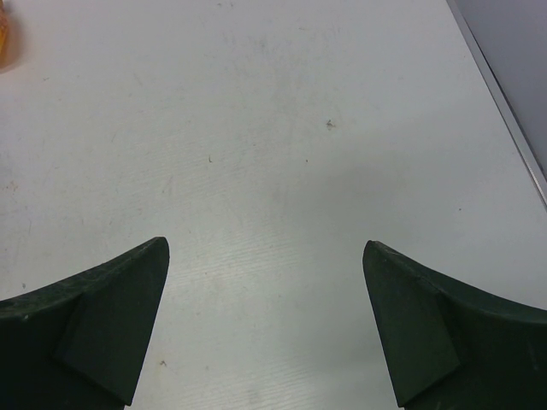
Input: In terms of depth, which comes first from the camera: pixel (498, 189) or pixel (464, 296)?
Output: Pixel (464, 296) is nearer.
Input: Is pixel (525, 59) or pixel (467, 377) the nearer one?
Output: Closer: pixel (467, 377)
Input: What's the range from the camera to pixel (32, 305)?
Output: I'd say 72 mm.
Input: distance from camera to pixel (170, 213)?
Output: Close to 380 mm.
